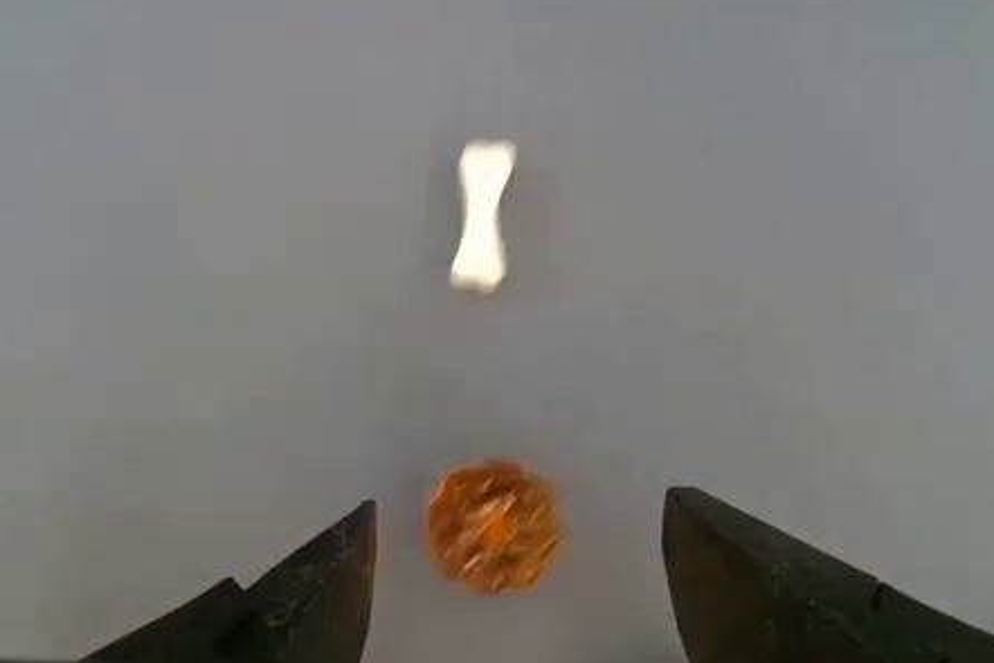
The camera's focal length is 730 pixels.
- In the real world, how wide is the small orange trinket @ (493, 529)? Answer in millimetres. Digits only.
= 23
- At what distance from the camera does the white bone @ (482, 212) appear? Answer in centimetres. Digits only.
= 13.0
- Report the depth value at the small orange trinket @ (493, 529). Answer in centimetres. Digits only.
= 12.5
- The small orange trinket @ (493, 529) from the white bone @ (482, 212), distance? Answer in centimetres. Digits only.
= 5.6
